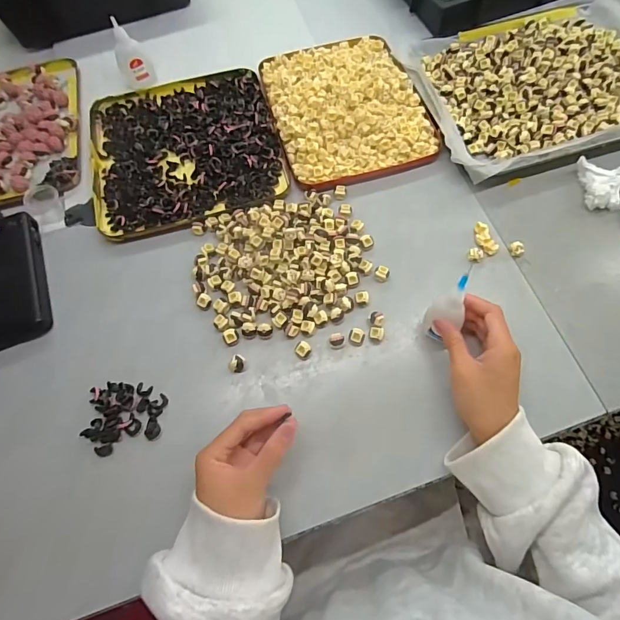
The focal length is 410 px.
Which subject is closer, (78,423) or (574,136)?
(78,423)

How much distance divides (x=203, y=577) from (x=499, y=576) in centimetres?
22.5

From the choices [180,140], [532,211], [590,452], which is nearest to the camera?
[532,211]

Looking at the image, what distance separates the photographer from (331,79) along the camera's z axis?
0.527 metres

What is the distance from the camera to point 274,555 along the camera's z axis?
353 mm

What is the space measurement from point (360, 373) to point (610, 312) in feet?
0.952

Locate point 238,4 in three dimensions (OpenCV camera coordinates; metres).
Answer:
(-0.122, -0.526, 0.648)

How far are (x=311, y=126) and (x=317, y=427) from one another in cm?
36.3

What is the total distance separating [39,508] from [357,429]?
305mm

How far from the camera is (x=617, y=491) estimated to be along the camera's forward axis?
912 mm

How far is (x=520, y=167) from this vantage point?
1.547 feet

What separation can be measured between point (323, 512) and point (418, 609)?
104mm

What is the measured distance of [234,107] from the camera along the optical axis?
54.3 centimetres

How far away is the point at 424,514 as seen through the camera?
0.484m

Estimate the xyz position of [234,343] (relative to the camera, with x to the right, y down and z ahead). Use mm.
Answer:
(-79, 33, 441)

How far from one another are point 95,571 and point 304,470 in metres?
0.202

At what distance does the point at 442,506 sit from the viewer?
0.478 metres

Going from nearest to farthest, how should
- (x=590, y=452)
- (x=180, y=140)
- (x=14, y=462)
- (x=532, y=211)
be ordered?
(x=14, y=462) → (x=532, y=211) → (x=180, y=140) → (x=590, y=452)

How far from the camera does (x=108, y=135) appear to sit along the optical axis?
544 mm

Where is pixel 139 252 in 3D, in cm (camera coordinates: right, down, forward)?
(-19.9, -7.0, 47.7)

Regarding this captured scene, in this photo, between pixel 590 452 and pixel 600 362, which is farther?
pixel 590 452

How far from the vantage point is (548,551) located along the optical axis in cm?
33.6

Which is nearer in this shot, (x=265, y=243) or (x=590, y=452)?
(x=265, y=243)
